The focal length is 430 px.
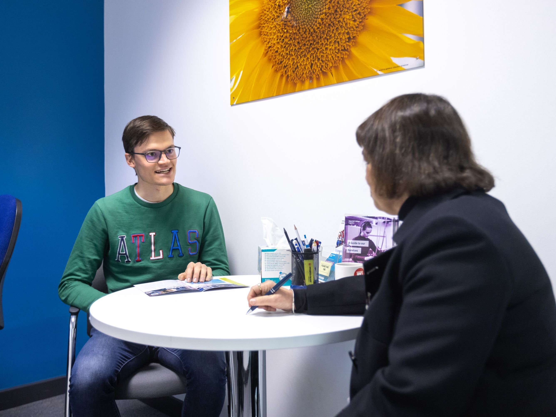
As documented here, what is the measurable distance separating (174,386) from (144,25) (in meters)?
2.09

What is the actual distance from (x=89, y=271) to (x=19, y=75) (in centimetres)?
146

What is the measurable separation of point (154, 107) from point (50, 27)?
2.80ft

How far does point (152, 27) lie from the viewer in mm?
2492

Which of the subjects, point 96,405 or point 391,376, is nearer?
point 391,376

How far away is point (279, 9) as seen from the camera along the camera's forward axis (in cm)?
177

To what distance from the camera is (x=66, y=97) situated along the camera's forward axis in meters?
2.69

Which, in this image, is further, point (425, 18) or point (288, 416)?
point (288, 416)

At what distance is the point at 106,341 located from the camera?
1.50 m

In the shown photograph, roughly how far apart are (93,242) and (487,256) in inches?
64.0

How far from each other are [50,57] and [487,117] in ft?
8.25

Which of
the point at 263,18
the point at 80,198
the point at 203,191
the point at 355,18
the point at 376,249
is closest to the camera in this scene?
the point at 376,249

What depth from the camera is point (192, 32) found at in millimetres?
2226

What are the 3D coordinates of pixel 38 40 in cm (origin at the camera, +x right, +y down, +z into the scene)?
(-144, -101, 257)

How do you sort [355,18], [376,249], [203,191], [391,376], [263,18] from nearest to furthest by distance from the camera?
[391,376]
[376,249]
[355,18]
[263,18]
[203,191]

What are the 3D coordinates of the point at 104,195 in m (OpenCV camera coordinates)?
(-1.17, -0.09, 2.88)

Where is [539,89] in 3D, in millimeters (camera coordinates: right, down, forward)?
(726, -331, 1185)

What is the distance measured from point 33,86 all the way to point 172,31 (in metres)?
0.94

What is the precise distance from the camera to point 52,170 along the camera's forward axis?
8.56 feet

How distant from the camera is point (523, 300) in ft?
2.11

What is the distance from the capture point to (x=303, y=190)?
69.0 inches

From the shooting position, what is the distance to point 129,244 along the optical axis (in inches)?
72.1

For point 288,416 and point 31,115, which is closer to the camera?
point 288,416
